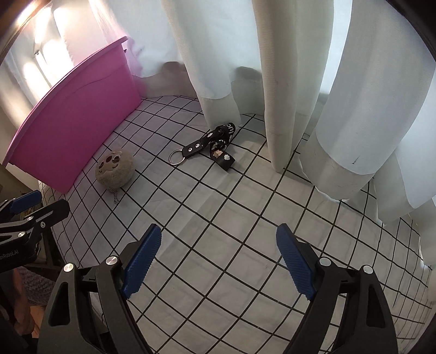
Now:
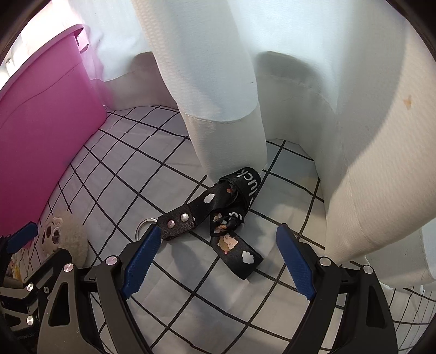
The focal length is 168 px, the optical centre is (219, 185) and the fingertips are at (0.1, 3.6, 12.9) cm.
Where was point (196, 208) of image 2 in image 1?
[203, 140]
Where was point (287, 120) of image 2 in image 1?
[255, 102]
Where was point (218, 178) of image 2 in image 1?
[215, 127]
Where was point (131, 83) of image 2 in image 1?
[161, 80]
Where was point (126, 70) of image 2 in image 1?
[158, 71]
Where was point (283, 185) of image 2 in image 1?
[250, 133]
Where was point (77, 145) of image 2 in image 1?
[120, 118]
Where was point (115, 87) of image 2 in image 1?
[149, 82]
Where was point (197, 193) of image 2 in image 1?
[204, 135]
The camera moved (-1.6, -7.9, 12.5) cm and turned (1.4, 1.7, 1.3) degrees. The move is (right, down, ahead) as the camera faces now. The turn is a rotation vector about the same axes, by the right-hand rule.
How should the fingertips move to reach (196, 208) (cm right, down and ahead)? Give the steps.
Match in image 1: (203, 140)
Lens distortion: small
With the camera's turn undone = (203, 140) rotated by (-1.4, -1.7, -1.3) degrees = (197, 145)
Parallax in y = 145 - 208 = -63 px
Pixels from centre = 145 - 185 = -40 px
Depth = (focal length * move down - pixels from centre * move ahead) / parallax = (168 * (-7.9) - (-40) * 12.5) / (-63) = (-1327.2 - (-500)) / (-63) = -827.2 / (-63) = 13.1 cm
Right of the camera = (x - centre x) * depth / focal length = (196 - 219) * 13.1 / 168 = -1.8 cm
Down from the camera = (y - centre y) * depth / focal length = (208 - 185) * 13.1 / 168 = 1.8 cm
From the fingertips = (right, down, depth) - fingertips = (-1.8, 1.8, 13.1) - (0.1, 3.6, 12.9) = (-1.9, -1.8, 0.2) cm
Between the fingers? maybe
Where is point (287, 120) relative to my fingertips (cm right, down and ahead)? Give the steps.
Match in image 1: (255, 102)
Lens distortion: too large to triangulate
Depth: about 14.2 cm
Right of the camera: about 6.5 cm
Down from the camera: about -6.2 cm
From the fingertips = (right, down, depth) - fingertips = (6.5, -6.2, 14.2) - (0.1, 3.6, 12.9) = (6.4, -9.8, 1.3) cm
Between the fingers? no
